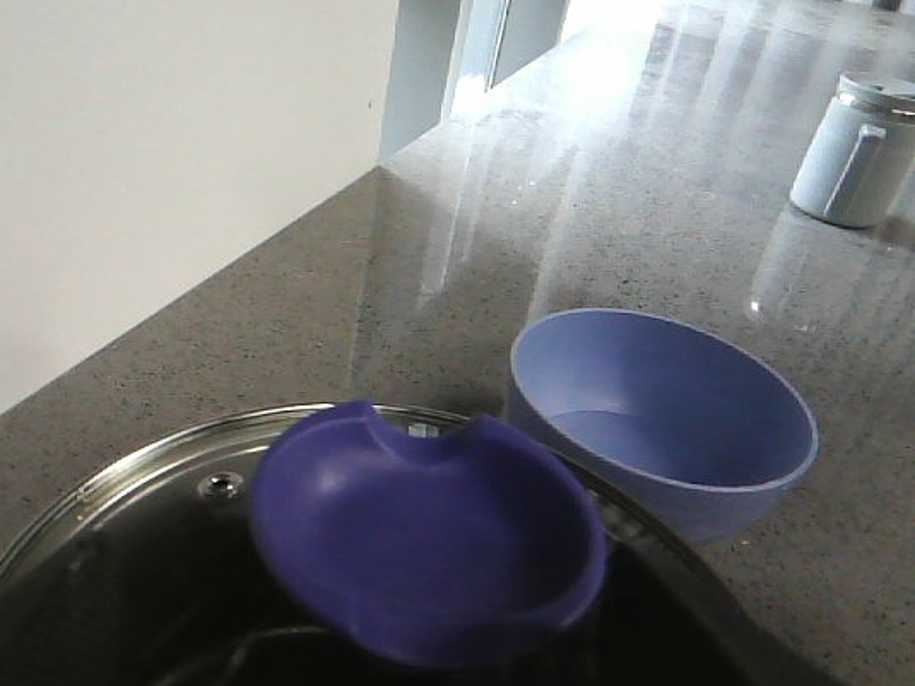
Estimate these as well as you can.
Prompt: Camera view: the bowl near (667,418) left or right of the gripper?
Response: right

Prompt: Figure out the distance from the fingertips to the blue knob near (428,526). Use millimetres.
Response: 39

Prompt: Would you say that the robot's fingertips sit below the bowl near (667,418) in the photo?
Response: yes

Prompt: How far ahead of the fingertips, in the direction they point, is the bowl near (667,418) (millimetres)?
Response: 347

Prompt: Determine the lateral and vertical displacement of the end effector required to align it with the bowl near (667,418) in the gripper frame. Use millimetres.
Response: 178 to the right, then 134 down

